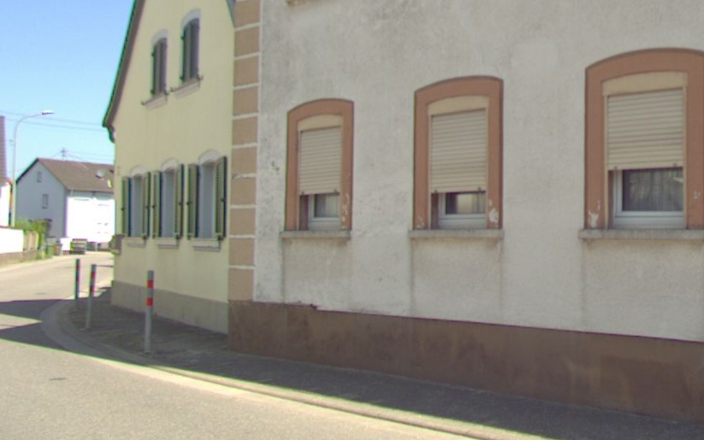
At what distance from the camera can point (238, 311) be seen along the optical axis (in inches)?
435

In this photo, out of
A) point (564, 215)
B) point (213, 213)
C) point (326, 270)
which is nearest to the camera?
point (564, 215)

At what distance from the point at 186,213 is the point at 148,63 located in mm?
4060

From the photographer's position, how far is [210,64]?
14162 millimetres

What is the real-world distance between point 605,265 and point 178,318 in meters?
9.65

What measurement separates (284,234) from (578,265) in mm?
4039

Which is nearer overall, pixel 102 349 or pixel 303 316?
pixel 303 316

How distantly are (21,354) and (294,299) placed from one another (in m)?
3.95

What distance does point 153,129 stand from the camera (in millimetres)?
17029

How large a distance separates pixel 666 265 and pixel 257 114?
5819mm

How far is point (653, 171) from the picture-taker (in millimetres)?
7200

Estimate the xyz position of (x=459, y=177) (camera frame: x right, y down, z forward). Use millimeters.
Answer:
(1069, -412, 8367)

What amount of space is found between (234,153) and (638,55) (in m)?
7.51

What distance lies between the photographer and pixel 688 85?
6.51m

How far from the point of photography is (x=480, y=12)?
8157 mm

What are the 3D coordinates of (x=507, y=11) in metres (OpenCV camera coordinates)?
(1.47, -1.93, 7.93)

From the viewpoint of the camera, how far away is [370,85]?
30.6ft

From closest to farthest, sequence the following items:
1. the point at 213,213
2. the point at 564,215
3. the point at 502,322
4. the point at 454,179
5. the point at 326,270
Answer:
the point at 564,215 → the point at 502,322 → the point at 454,179 → the point at 326,270 → the point at 213,213

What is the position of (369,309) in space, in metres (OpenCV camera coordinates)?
(0.22, 0.92, 9.23)

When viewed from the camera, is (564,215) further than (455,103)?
No

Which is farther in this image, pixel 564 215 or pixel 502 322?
pixel 502 322

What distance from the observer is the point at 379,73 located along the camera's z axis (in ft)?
30.3

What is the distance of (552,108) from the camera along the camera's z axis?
296 inches
